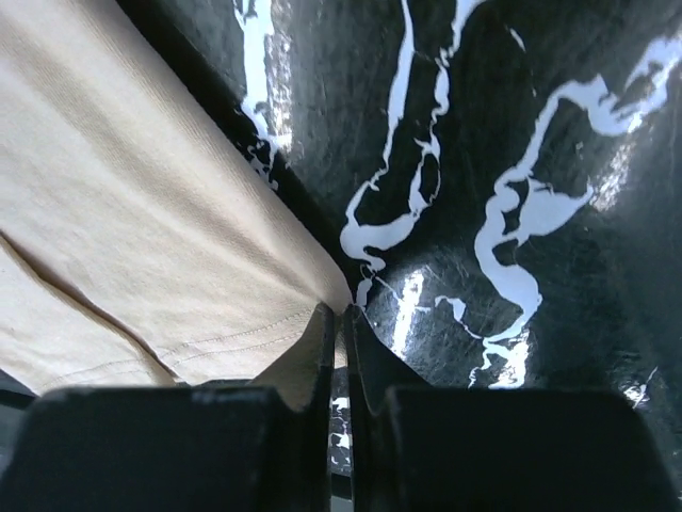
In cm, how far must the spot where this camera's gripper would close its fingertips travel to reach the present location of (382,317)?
1.5

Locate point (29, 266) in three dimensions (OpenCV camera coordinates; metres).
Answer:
(-0.133, 0.002, 0.174)

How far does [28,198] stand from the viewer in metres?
0.145

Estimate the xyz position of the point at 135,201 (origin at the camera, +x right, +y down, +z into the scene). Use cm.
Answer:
(-6.8, -1.9, 13.4)

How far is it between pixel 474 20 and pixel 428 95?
0.017 metres

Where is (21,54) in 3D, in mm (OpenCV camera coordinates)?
(-83, -53, 107)

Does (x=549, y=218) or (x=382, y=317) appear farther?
(x=382, y=317)

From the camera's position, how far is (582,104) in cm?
8.9

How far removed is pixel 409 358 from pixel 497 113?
0.324 ft

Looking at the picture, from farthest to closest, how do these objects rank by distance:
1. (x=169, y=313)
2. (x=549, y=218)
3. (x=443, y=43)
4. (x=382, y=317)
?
(x=169, y=313) → (x=382, y=317) → (x=549, y=218) → (x=443, y=43)

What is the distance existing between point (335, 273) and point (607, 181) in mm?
78

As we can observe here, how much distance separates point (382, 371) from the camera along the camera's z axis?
0.285ft

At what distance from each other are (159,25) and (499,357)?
145 millimetres

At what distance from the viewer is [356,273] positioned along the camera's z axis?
13.8 centimetres

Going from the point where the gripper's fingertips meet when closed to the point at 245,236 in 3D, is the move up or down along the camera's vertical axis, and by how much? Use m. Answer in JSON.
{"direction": "up", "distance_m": 0.027}

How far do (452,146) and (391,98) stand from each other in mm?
19

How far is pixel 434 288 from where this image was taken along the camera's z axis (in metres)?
0.135

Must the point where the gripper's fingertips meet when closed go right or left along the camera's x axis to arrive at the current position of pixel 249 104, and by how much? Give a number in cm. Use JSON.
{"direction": "left", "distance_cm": 2.3}

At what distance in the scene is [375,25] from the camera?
0.088 meters

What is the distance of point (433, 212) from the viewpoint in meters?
0.116

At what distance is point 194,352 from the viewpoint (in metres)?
0.186

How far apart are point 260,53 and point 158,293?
0.105 meters

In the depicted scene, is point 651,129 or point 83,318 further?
point 83,318

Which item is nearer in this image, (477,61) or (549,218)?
(477,61)

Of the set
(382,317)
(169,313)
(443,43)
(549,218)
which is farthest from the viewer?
(169,313)

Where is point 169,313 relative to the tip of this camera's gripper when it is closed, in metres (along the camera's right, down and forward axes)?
(-0.070, 0.002, 0.022)

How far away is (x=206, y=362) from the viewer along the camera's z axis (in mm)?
189
